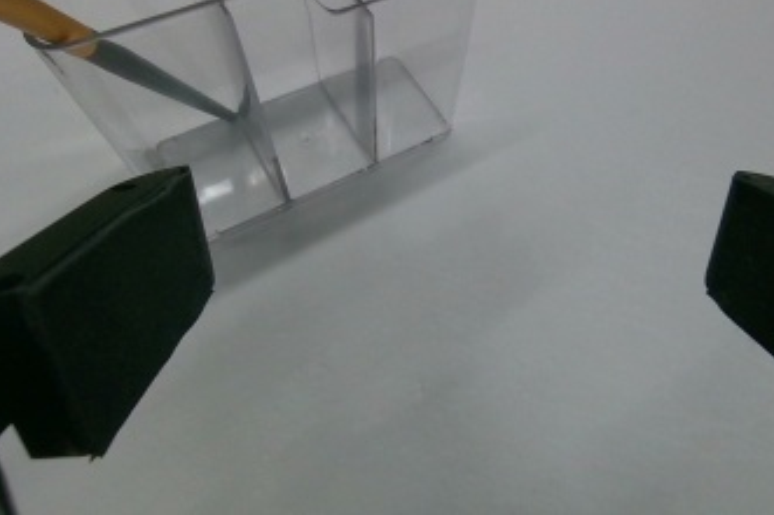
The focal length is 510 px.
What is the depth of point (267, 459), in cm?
16.9
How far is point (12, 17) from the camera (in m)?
0.102
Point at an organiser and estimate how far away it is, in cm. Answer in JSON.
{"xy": [319, 52], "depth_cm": 15.4}
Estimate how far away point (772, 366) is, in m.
0.197
